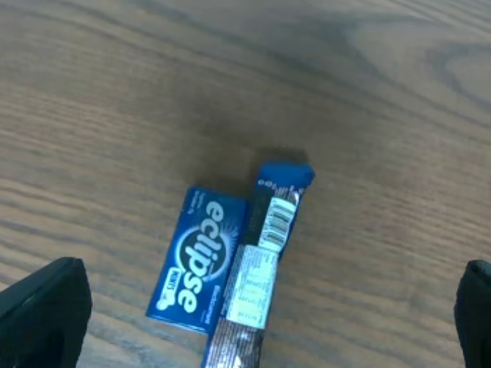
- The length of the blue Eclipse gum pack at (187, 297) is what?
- That's around 7.4cm.
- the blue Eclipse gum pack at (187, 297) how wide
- Best guess: 3.6cm.
